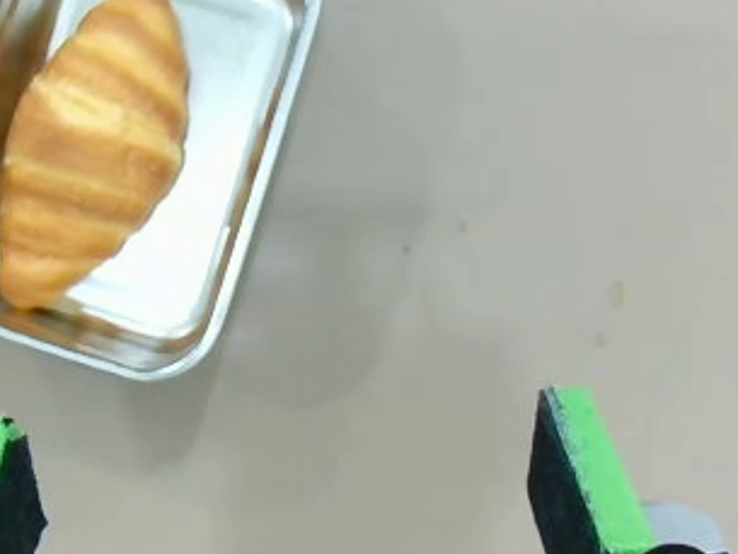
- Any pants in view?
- no
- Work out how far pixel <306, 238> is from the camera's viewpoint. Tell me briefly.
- Somewhere near 15.0 inches.
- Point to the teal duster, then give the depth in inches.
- There isn't a teal duster in this view.
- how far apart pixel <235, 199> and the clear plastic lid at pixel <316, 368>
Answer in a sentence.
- I can't answer that: there isn't a clear plastic lid in the photo.
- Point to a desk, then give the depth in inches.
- <584, 61>, 15.3 inches
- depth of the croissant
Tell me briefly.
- Looks like 12.7 inches.
